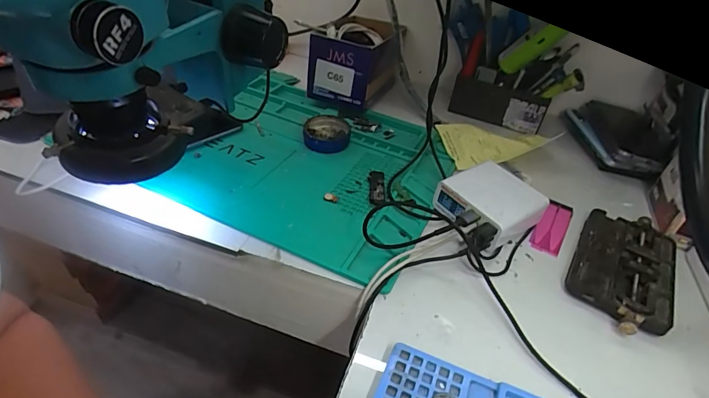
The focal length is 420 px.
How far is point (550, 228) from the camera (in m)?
0.48
